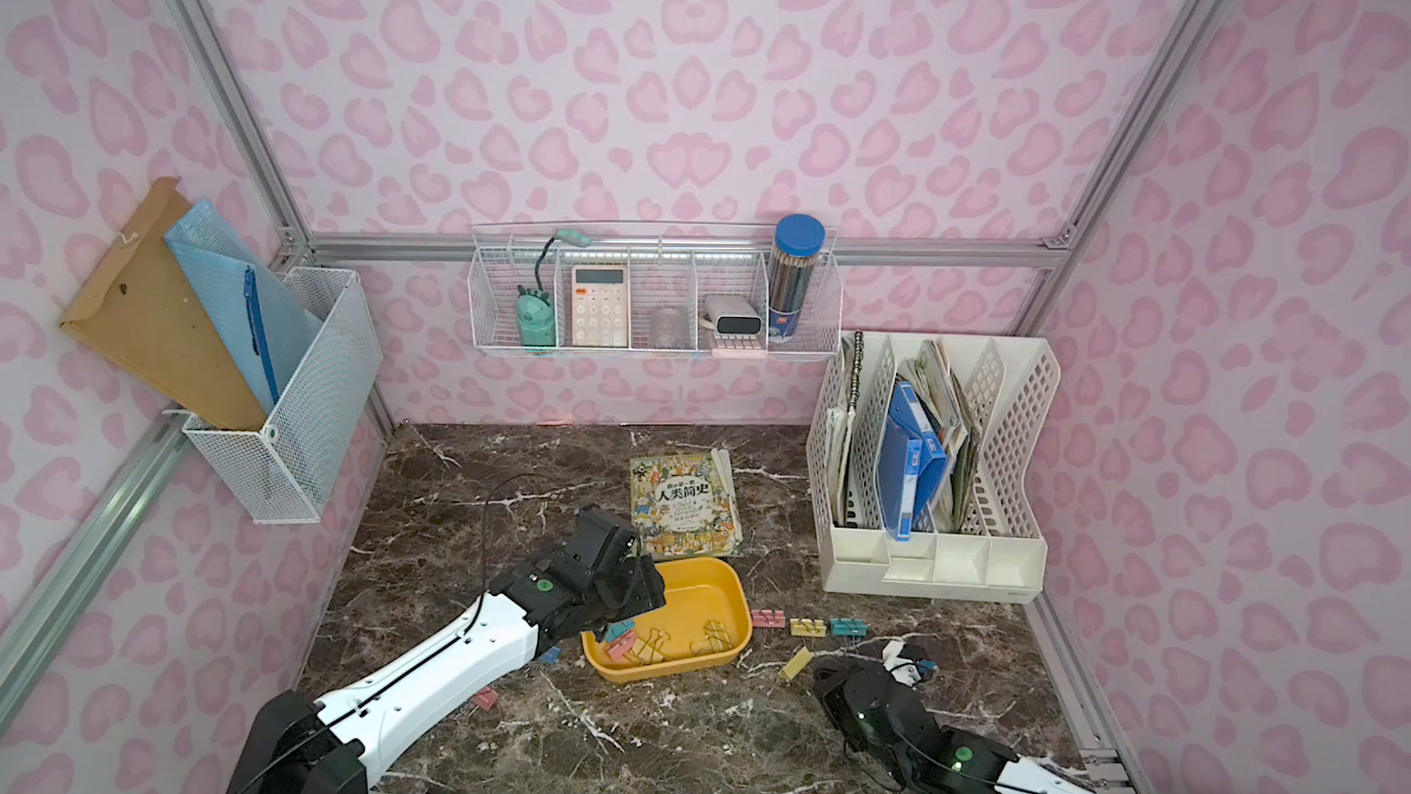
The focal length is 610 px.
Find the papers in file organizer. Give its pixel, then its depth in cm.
(935, 378), 93.9 cm
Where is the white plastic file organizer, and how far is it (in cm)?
(925, 445), 87.9 cm
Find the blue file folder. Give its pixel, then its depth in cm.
(912, 458), 88.2 cm
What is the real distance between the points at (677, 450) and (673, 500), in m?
0.12
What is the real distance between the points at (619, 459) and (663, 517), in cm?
16.5
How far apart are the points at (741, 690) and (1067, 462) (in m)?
0.66
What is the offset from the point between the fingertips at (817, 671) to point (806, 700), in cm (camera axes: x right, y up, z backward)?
-0.9, -5.0, -2.4
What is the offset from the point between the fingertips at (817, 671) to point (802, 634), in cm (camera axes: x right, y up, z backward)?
-0.2, 3.2, -7.5
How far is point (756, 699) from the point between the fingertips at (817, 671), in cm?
9.9
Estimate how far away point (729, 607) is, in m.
0.95
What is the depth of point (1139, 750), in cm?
86.9
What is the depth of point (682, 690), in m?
0.89
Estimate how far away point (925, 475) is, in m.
0.90
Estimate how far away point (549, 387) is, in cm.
120.4
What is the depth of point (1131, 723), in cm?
88.3
